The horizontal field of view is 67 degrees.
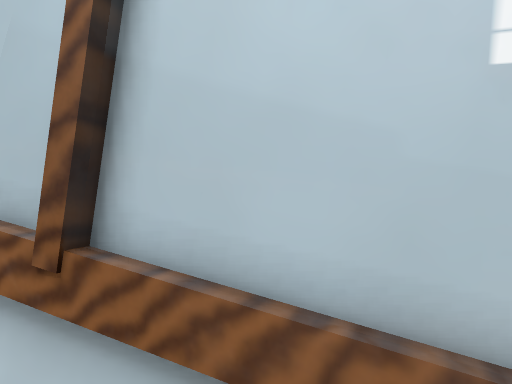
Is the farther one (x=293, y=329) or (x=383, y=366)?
(x=293, y=329)

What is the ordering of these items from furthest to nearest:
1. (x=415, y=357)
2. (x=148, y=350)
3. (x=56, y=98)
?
(x=56, y=98) → (x=148, y=350) → (x=415, y=357)

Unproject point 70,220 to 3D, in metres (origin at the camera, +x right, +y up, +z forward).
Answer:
(-0.164, -0.025, 0.343)

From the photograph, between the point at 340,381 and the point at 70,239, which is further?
the point at 70,239

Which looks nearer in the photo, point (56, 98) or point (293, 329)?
point (293, 329)

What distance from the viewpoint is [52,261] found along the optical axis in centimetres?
34.1

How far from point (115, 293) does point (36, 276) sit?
9.0 centimetres

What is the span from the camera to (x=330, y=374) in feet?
0.851

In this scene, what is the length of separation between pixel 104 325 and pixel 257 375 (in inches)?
5.46

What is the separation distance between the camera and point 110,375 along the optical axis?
14.25 inches

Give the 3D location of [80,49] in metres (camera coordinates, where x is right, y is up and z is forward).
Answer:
(-0.149, 0.121, 0.329)

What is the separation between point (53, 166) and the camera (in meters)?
0.340

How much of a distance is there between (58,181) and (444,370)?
0.326 meters

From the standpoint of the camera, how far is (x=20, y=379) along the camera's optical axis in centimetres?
40.3

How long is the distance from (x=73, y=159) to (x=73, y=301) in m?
0.124

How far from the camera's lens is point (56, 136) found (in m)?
0.339

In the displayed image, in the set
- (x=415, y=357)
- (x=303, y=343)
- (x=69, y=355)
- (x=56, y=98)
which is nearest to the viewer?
(x=415, y=357)

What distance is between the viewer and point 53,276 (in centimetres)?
34.7

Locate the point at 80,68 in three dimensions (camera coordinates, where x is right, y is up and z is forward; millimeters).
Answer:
(-149, 105, 329)

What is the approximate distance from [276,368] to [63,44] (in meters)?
0.316

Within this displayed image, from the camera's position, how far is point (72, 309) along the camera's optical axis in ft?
1.113

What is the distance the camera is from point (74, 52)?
1.087 ft

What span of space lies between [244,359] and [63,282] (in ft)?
0.583
